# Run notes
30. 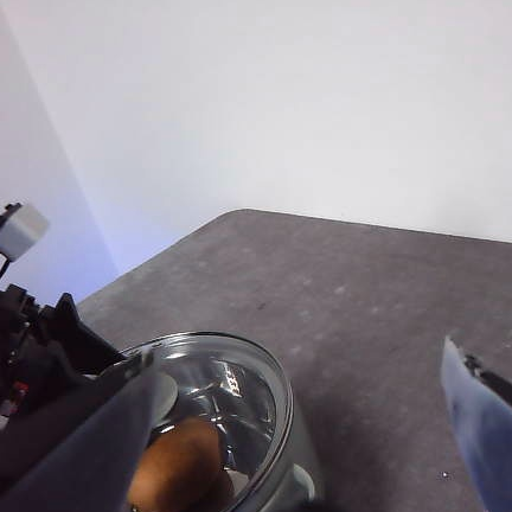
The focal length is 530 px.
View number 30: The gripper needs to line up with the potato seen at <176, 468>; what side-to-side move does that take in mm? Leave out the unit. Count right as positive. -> -102
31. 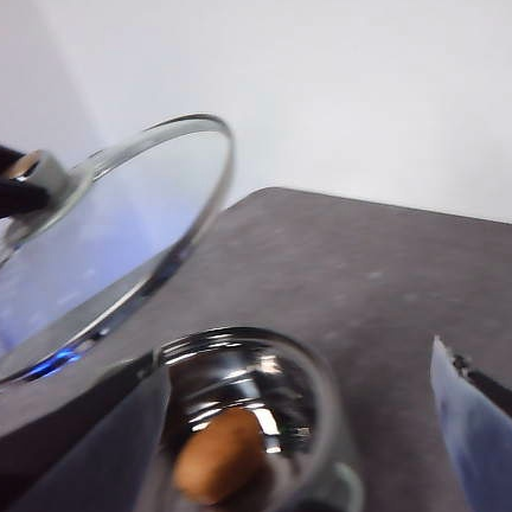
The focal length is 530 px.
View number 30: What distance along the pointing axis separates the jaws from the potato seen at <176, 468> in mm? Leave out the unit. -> 227
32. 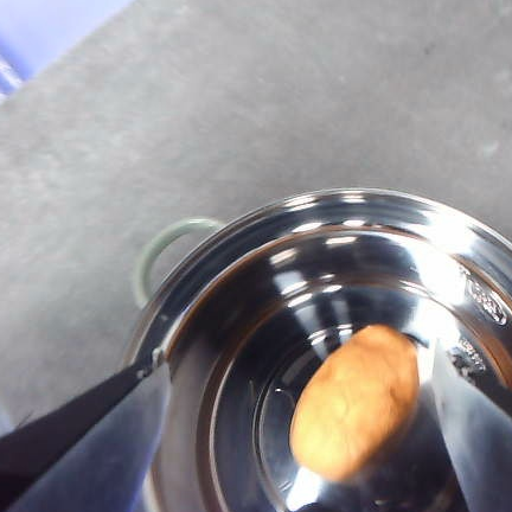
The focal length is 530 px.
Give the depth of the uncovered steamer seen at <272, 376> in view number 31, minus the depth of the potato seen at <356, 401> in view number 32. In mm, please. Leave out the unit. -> 233
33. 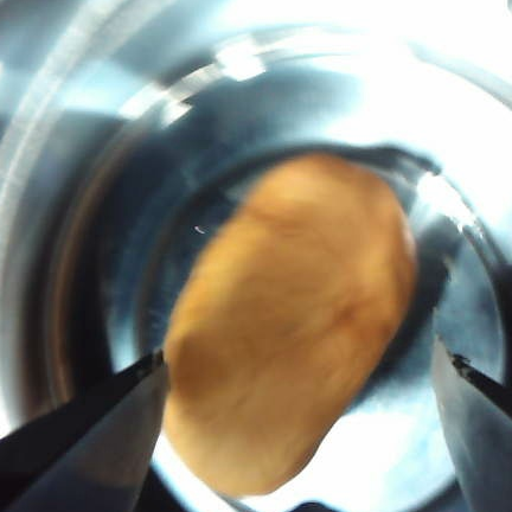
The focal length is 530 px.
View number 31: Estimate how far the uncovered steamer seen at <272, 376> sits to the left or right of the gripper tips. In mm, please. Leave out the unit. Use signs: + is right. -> -30
